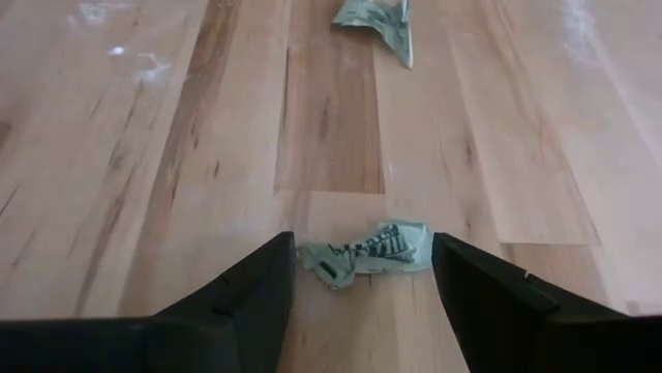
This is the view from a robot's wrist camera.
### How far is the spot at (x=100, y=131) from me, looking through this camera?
5.2 in

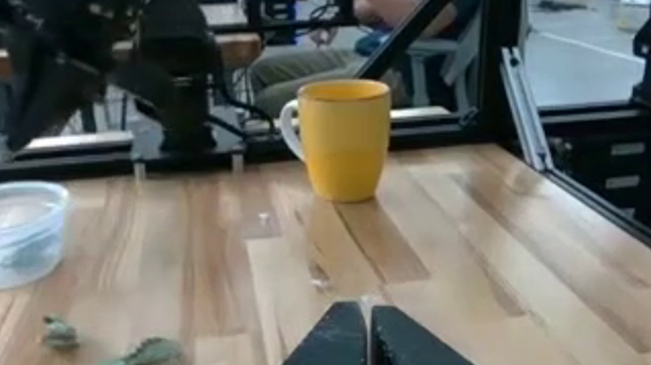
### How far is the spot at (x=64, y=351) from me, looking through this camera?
16.3 in

